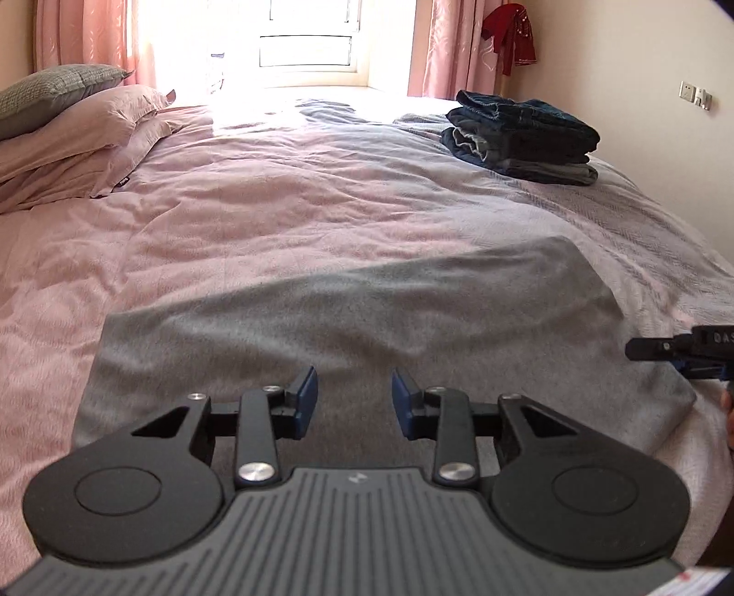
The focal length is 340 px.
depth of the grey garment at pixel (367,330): 216 millimetres
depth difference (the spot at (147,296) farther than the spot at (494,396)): 87 millimetres
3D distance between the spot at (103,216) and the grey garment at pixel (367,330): 451 millimetres
